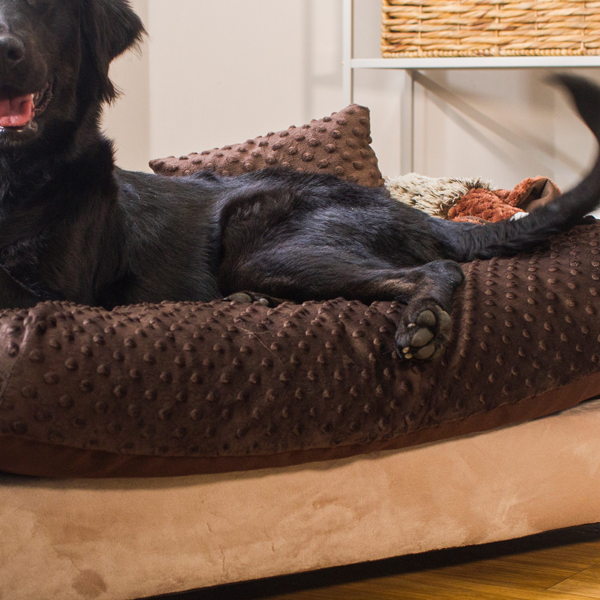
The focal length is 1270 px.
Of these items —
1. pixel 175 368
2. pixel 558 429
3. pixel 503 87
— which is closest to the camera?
pixel 175 368

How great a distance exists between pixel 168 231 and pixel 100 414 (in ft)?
1.80

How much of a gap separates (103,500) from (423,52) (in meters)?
2.30

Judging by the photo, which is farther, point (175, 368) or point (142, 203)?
point (142, 203)

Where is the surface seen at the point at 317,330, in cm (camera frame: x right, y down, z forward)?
(2, 4, 164)

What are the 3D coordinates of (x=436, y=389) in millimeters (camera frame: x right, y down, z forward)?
(180, 119, 1693)

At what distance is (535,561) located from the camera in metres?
1.94

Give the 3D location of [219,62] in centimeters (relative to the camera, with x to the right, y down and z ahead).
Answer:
(-28, -82, 438)

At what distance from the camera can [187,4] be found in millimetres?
4381

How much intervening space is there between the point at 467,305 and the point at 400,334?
0.14m

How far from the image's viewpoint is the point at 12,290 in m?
1.67

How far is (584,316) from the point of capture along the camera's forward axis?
6.01 ft

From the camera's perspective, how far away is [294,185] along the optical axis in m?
2.04

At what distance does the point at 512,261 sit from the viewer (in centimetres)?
190

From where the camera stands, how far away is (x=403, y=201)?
2.68 m

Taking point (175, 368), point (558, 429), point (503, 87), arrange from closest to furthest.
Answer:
point (175, 368), point (558, 429), point (503, 87)

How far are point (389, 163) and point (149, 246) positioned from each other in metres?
2.34

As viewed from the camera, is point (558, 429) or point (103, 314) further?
point (558, 429)

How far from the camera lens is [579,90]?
1.81 meters

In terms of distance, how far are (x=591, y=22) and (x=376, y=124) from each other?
3.28 feet

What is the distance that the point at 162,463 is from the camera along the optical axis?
60.5 inches

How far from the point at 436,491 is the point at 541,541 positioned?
352mm

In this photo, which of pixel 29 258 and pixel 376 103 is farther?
pixel 376 103
